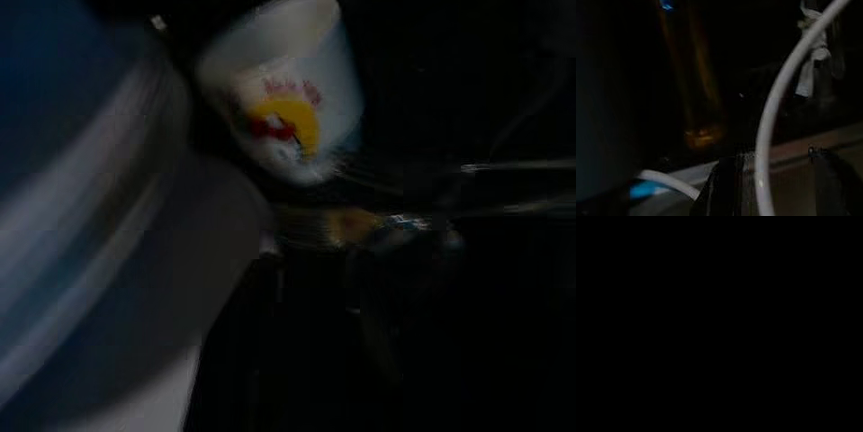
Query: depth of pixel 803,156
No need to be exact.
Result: 0.43 m.
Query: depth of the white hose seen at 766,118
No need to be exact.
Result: 0.30 m.
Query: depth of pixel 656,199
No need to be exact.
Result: 0.41 m.
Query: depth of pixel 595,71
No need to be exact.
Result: 0.36 m.
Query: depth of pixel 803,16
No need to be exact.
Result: 0.48 m.
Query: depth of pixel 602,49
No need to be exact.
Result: 0.36 m.
